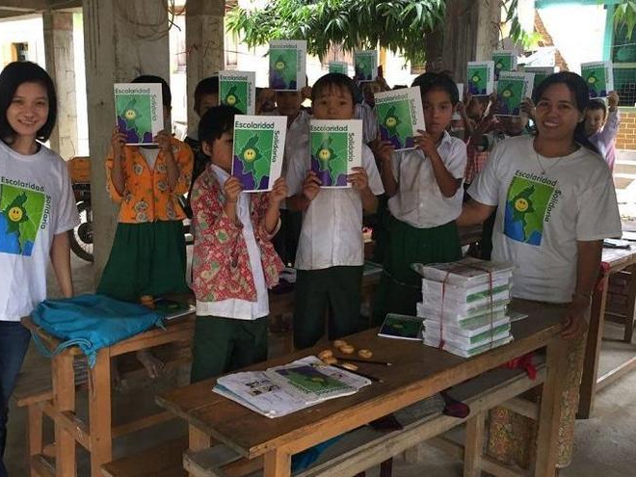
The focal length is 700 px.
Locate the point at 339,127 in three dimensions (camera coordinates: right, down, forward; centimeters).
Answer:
(8, -39, 246)

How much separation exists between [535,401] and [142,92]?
6.71 feet

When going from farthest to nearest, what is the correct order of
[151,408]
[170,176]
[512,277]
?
1. [151,408]
2. [170,176]
3. [512,277]

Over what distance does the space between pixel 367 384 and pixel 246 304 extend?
0.54 metres

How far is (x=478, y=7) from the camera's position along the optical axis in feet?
17.2

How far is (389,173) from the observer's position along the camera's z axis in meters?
2.86

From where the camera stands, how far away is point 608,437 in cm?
359

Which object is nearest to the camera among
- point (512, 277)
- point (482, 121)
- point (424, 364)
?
point (424, 364)

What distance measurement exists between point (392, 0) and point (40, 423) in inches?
202

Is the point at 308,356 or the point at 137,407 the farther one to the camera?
the point at 137,407

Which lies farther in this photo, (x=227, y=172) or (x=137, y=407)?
(x=137, y=407)

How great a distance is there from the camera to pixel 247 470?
2.07 metres

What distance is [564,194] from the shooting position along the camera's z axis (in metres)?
2.61

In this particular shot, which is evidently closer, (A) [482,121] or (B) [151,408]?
(B) [151,408]

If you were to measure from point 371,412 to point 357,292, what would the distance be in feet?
2.86

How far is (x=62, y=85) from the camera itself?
37.6 ft

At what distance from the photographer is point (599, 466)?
3.29 metres

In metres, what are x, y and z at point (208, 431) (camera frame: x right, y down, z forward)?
(-0.27, 0.48, 1.72)

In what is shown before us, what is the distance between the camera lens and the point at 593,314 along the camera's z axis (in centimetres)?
372

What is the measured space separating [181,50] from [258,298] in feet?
46.6

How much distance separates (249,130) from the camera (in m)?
2.21

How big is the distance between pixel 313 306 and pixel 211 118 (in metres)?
0.85

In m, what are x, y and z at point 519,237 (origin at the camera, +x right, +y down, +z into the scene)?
(0.78, 0.00, 2.75)
